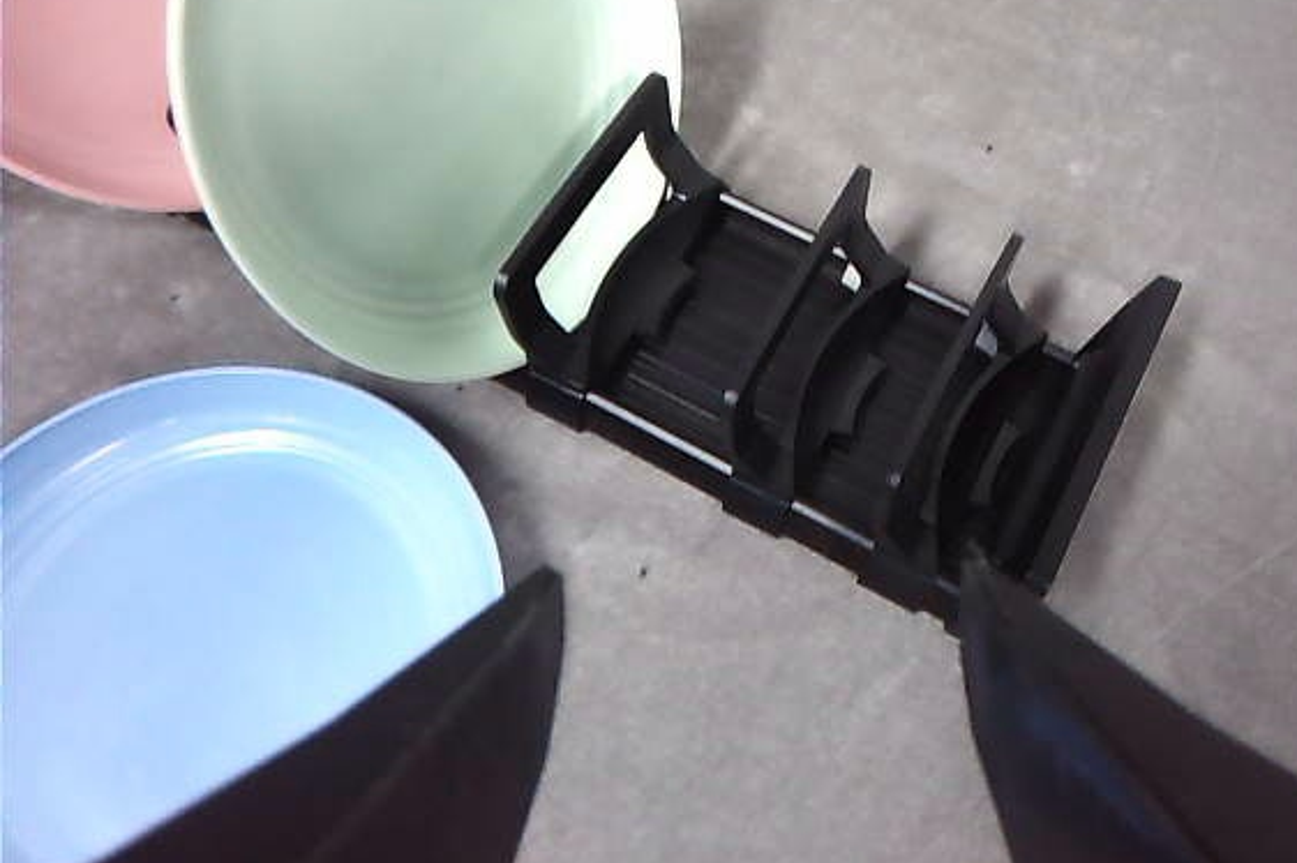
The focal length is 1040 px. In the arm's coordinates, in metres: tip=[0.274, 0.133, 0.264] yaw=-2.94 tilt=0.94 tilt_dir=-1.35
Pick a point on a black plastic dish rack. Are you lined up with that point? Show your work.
Black plastic dish rack: at (788, 416)
Going straight down, the gripper lands at: (762, 860)
Offset right in the image ~ 0.007 m
Offset up in the image ~ 0.126 m
Image right, in the arm's axes = (cos(yaw), sin(yaw)) = (cos(-2.94), sin(-2.94)) = (-0.980, -0.200)
Image up, in the arm's axes = (-sin(yaw), cos(yaw)) = (0.200, -0.980)
Move = offset right * image right + offset up * image up = 0.007 * (-0.980, -0.200) + 0.126 * (0.200, -0.980) = (0.018, -0.125) m
Goal = tip + move = (0.274, 0.133) + (0.018, -0.125) = (0.292, 0.008) m
Distance to move = sqrt(0.018**2 + (-0.125)**2) = 0.126 m
Lined up (within 0.02 m)? 0.126 >= 0.02, so no
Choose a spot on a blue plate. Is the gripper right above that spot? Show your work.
Blue plate: at (238, 543)
Going straight down, the gripper lands at: (762, 860)
Offset right in the image ~ -0.176 m
Offset up in the image ~ 0.090 m
Image right, in the arm's axes = (cos(yaw), sin(yaw)) = (cos(-2.94), sin(-2.94)) = (-0.980, -0.200)
Image up, in the arm's axes = (-sin(yaw), cos(yaw)) = (0.200, -0.980)
Move = offset right * image right + offset up * image up = -0.176 * (-0.980, -0.200) + 0.090 * (0.200, -0.980) = (0.190, -0.053) m
Goal = tip + move = (0.274, 0.133) + (0.190, -0.053) = (0.464, 0.080) m
Distance to move = sqrt(0.190**2 + (-0.053)**2) = 0.197 m
Lined up (within 0.02 m)? 0.197 >= 0.02, so no
